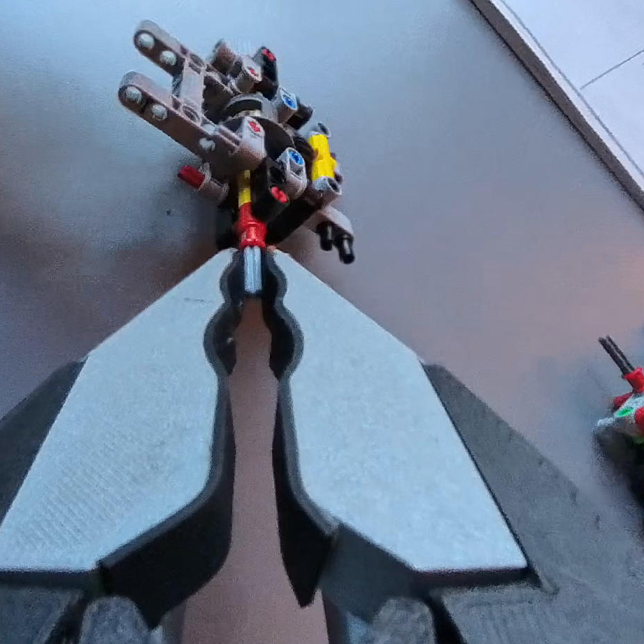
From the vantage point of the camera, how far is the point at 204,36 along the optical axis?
0.218 meters

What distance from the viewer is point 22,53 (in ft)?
0.604

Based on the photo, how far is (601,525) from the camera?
0.247 feet

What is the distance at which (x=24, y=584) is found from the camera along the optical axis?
60mm

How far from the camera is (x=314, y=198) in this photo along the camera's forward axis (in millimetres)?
170

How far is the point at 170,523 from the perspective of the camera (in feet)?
0.221

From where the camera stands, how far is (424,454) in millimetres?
82

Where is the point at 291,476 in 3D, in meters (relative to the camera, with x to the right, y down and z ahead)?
(-0.005, 0.020, 0.076)

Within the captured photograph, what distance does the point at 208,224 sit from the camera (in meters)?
0.192

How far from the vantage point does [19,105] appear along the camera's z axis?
0.178 m
